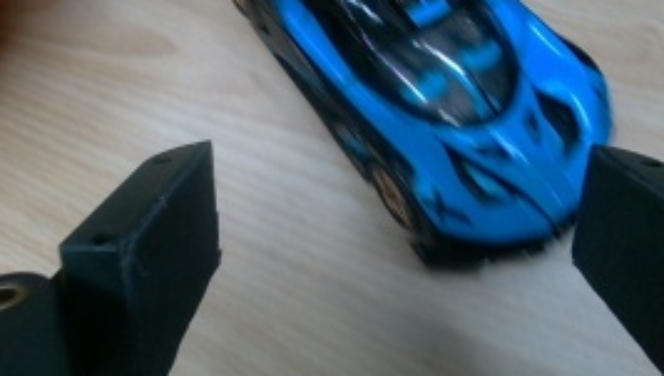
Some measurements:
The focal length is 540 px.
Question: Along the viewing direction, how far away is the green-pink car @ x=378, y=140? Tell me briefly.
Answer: I can't find the green-pink car in this picture.

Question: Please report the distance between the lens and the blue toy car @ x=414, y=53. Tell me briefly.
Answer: 143 mm or so.

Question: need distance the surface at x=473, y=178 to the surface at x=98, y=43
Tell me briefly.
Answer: I get 131 mm.

